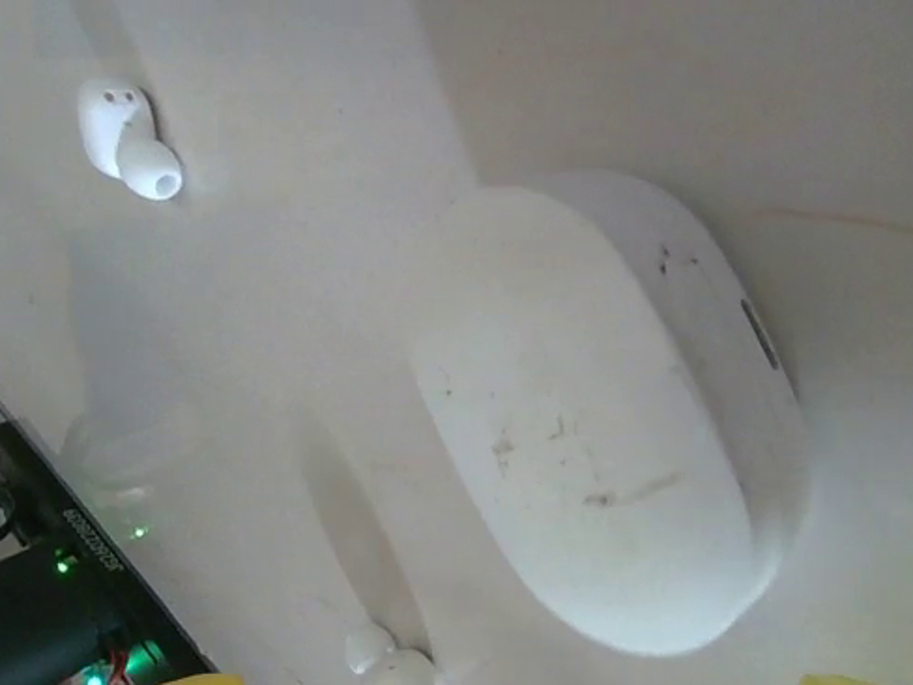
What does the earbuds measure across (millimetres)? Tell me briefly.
Looks like 16 mm.
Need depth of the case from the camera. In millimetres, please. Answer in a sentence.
The case sits about 76 mm away.
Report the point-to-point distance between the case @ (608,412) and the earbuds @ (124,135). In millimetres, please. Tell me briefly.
142 mm
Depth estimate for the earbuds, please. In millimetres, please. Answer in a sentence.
Its depth is about 160 mm.
